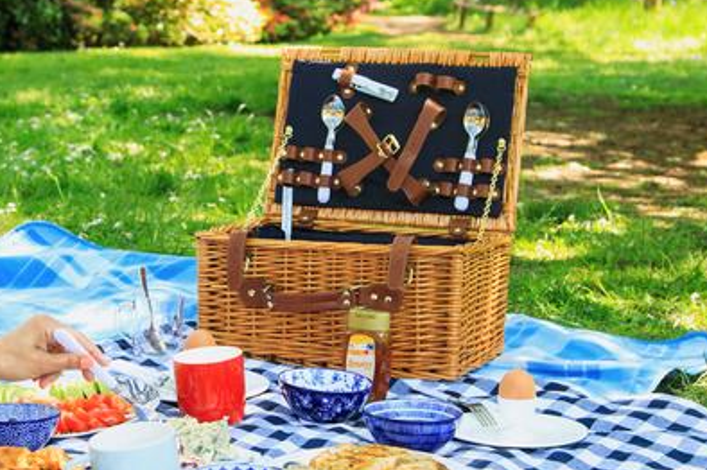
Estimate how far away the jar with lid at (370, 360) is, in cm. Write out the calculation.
Opposite edges: (371, 309), (369, 401)
True size parallel to the image plane ~ 24.8 cm
Size in the image = sqrt((371 - 369)**2 + (401 - 309)**2) = 92 px
Focal length ~ 1130 px
Depth = focal length * true size / size in the image = 1130 * 24.8 / 92 = 304.6 cm
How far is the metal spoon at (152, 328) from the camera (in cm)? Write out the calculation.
Opposite edges: (140, 268), (162, 354)
True size parallel to the image plane ~ 27.4 cm
Size in the image = sqrt((162 - 140)**2 + (354 - 268)**2) = 89 px
Depth = focal length * true size / size in the image = 1130 * 27.4 / 89 = 347.9 cm
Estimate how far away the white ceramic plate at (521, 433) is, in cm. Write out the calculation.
Opposite edges: (455, 430), (589, 430)
True size parallel to the image plane ~ 32.9 cm
Size in the image = 589 - 455 = 134 px
Depth = focal length * true size / size in the image = 1130 * 32.9 / 134 = 277.4 cm
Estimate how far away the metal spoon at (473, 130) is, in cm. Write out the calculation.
Opposite edges: (480, 103), (455, 208)
True size parallel to the image plane ~ 35.0 cm
Size in the image = sqrt((480 - 455)**2 + (208 - 103)**2) = 108 px
Depth = focal length * true size / size in the image = 1130 * 35.0 / 108 = 366.2 cm
